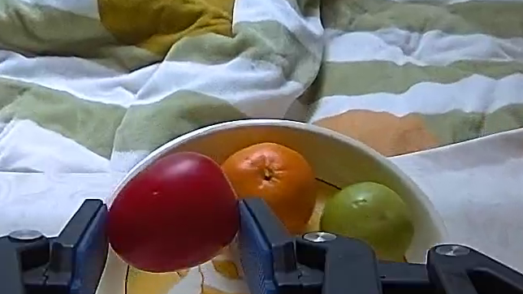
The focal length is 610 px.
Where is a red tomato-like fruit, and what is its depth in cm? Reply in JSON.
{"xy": [172, 218], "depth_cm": 13.5}
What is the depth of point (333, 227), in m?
0.298
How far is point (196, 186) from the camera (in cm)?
13.8
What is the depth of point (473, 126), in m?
0.572
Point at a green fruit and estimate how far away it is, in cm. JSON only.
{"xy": [370, 214], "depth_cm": 29.1}
